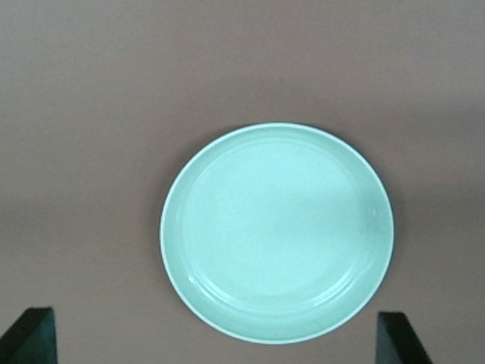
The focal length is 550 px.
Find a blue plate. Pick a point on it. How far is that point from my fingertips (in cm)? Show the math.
Where the fingertips would meet: pixel (221, 323), depth ≈ 16.4 cm
Blue plate: pixel (277, 229), depth ≈ 48.3 cm
Forward = object depth − fingertip depth = 48.3 − 16.4 = 31.9 cm
Right of the fingertips ≈ 2.8 cm
Down from the fingertips ≈ 3.2 cm
Total distance = √(forward² + right² + down²) = √(31.9² + 2.8² + 3.2²) = 32.2 cm
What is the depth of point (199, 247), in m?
0.482
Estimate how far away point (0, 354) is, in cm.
12.3
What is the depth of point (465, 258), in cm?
49.5
